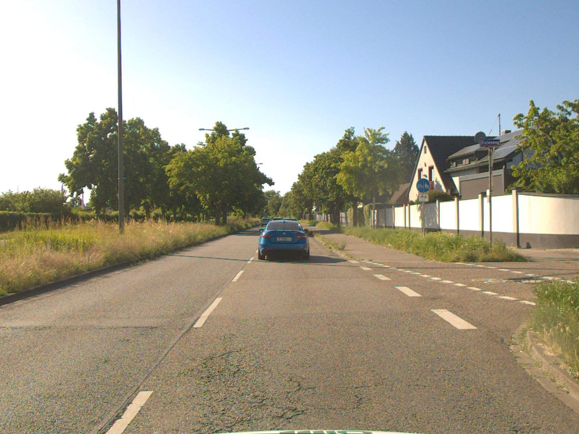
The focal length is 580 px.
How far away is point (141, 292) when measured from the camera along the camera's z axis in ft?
39.3

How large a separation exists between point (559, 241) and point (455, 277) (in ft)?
28.1

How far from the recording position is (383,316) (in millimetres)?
8610

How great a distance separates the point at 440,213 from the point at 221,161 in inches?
1113

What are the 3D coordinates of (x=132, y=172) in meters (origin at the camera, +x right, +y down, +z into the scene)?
(-19.70, -5.32, 73.52)

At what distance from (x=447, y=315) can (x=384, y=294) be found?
7.97 feet

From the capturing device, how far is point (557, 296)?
23.7ft

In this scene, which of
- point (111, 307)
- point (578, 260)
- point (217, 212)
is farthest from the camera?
point (217, 212)

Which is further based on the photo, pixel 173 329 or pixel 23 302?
pixel 23 302

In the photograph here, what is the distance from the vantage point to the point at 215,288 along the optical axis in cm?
1255

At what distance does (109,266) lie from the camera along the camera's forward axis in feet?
55.9

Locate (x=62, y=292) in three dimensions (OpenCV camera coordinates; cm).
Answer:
(-469, 149, 1211)

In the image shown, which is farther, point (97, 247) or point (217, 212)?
point (217, 212)

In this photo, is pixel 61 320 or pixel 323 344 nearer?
pixel 323 344

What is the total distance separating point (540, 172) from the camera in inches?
831

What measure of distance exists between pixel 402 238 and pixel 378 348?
63.2ft

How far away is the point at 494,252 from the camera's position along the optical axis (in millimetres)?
17774

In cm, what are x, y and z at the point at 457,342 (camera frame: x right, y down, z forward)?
(199, 141, 691)

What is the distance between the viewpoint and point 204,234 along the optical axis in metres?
37.9

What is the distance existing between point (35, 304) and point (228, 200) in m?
53.8

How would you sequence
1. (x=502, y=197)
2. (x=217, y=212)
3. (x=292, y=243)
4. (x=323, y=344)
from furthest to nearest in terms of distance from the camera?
1. (x=217, y=212)
2. (x=502, y=197)
3. (x=292, y=243)
4. (x=323, y=344)

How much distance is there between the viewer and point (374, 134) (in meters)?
38.5

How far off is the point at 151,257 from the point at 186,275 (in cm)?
662
